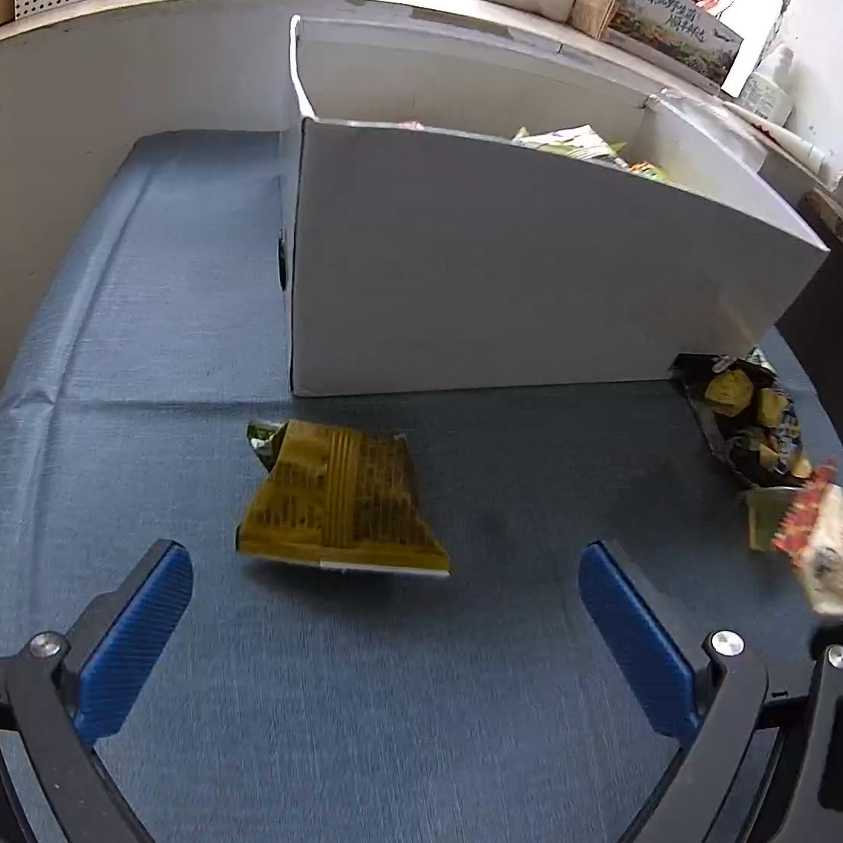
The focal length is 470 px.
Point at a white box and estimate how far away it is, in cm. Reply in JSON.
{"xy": [446, 255], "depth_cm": 14.7}
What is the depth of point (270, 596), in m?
0.149
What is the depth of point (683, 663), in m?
0.061
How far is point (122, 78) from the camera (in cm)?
28.4
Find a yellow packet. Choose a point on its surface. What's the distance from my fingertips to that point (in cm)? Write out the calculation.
Where the fingertips would meet: pixel (388, 530), depth: about 13.1 cm
Yellow packet: pixel (335, 500), depth: about 14.6 cm
Ahead = object depth - fingertip depth = 14.6 - 13.1 = 1.5 cm
Right of the fingertips: about -1.7 cm
Down from the fingertips: about -0.6 cm
Straight-line distance = sqrt(ahead^2 + right^2 + down^2) = sqrt(1.5^2 + (-1.7)^2 + (-0.6)^2) = 2.3 cm
